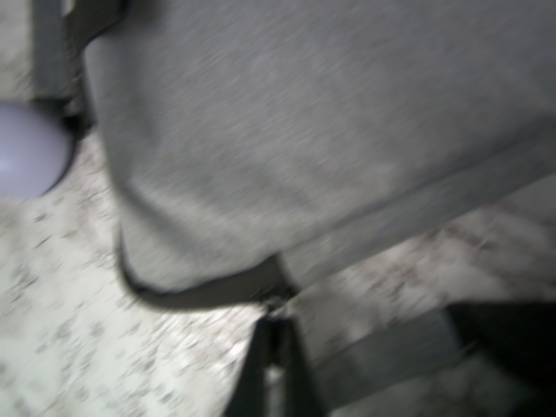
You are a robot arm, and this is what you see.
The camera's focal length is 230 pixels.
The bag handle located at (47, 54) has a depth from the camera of 14.0 cm.
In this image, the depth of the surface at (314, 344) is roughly 10.8 cm.
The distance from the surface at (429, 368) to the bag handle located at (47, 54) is 25.4 cm.
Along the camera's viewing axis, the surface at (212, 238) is 10.7 cm out.
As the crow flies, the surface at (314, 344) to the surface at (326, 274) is 3.3 cm.
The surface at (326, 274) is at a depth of 10.2 cm.
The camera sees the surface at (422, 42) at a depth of 9.2 cm.
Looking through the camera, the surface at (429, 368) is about 9.6 cm away.
